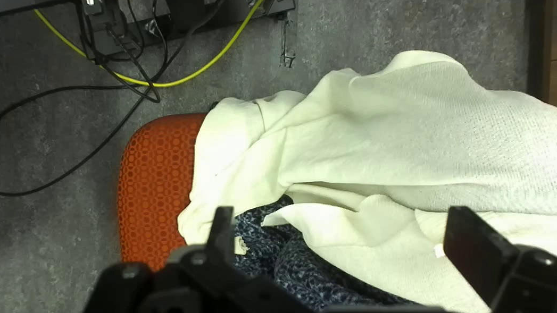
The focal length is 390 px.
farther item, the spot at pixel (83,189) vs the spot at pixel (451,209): spot at pixel (83,189)
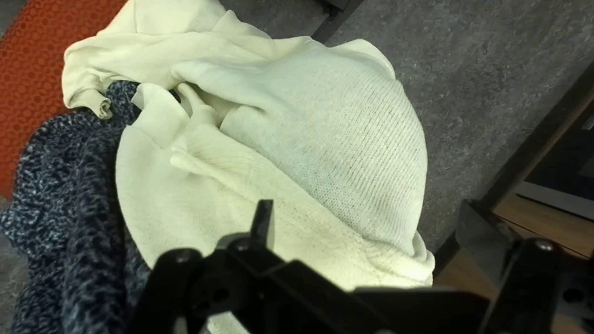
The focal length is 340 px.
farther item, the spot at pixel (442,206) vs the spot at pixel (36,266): spot at pixel (442,206)
